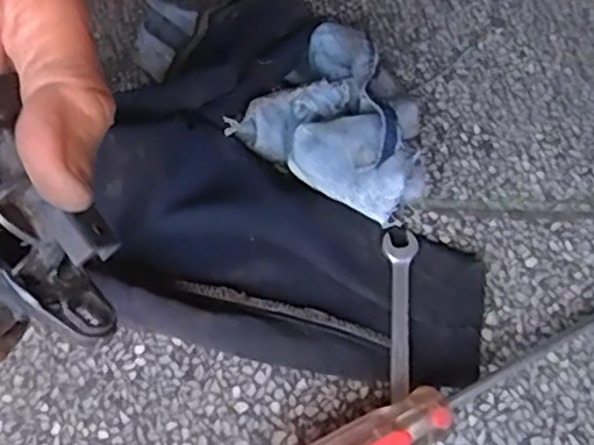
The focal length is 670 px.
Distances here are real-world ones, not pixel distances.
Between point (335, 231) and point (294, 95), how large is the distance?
0.279 feet

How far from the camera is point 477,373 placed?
1.182 feet

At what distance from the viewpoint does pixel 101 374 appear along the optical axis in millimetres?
350

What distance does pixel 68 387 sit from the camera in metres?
0.346

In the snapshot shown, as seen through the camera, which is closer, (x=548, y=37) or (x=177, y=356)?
(x=177, y=356)

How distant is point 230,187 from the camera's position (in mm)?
380

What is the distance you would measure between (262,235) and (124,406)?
4.43 inches

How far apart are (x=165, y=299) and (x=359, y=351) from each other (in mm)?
105

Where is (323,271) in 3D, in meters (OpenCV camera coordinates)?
(0.014, 0.026, 0.374)

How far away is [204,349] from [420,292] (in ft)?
0.397

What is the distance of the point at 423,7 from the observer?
478 millimetres

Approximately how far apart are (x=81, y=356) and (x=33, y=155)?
231 millimetres

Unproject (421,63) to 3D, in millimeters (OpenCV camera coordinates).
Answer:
(85, -110, 454)

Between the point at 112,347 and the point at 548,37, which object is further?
the point at 548,37

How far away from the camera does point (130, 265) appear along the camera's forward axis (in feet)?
1.186

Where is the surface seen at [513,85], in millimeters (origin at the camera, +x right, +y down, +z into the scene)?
(147, -94, 451)

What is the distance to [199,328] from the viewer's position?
1.155 ft

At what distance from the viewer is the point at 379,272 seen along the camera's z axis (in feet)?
1.246

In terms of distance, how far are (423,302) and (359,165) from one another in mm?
83

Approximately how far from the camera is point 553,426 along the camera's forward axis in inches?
13.95
